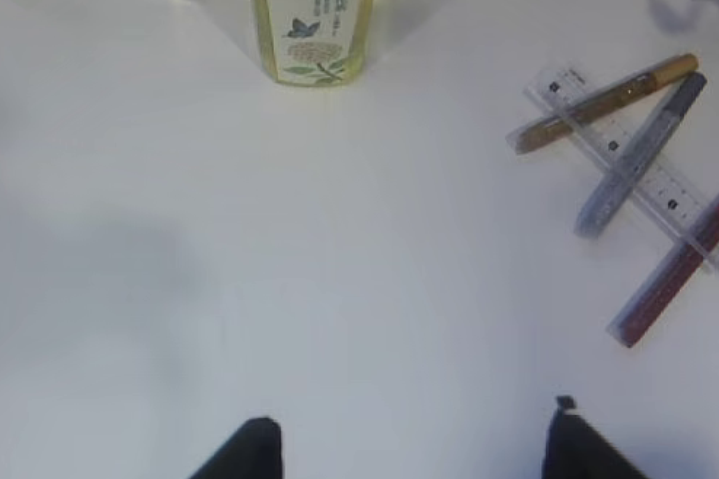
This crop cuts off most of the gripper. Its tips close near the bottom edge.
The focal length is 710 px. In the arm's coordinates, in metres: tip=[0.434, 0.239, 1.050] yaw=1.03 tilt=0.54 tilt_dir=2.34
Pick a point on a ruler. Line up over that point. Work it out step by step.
Ruler: pixel (654, 175)
Where the gripper would land: (331, 411)
Gap right in the image ≈ 0.198 m
Gap up in the image ≈ 0.144 m
Image right, in the arm's axes = (cos(yaw), sin(yaw)) = (cos(1.03), sin(1.03)) = (0.515, 0.857)
Image up, in the arm's axes = (-sin(yaw), cos(yaw)) = (-0.857, 0.515)
Move = gap right × image right + gap up × image up = 0.198 × (0.515, 0.857) + 0.144 × (-0.857, 0.515) = (-0.021, 0.244) m
Target = tip + move = (0.434, 0.239) + (-0.021, 0.244) = (0.413, 0.483) m
Distance to move = √((-0.021)² + 0.244²) = 0.245 m
Lined up to begin with (within 0.02 m)? 0.245 ≥ 0.02, so no
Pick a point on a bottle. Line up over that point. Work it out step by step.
Bottle: pixel (316, 12)
Where the gripper would land: (331, 411)
Gap right in the image ≈ -0.014 m
Gap up in the image ≈ 0.187 m
Image right, in the arm's axes = (cos(yaw), sin(yaw)) = (cos(1.03), sin(1.03)) = (0.515, 0.857)
Image up, in the arm's axes = (-sin(yaw), cos(yaw)) = (-0.857, 0.515)
Move = gap right × image right + gap up × image up = -0.014 × (0.515, 0.857) + 0.187 × (-0.857, 0.515) = (-0.167, 0.084) m
Target = tip + move = (0.434, 0.239) + (-0.167, 0.084) = (0.267, 0.323) m
Distance to move = √((-0.167)² + 0.084²) = 0.187 m
Lined up to begin with (within 0.02 m)? 0.187 ≥ 0.02, so no
